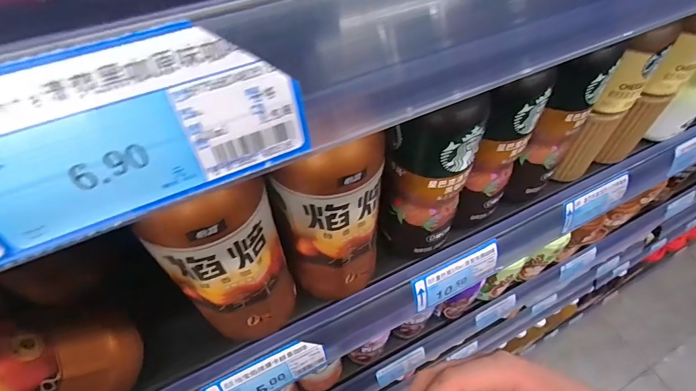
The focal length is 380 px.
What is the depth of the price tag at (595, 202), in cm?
36.8
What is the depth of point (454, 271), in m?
0.317
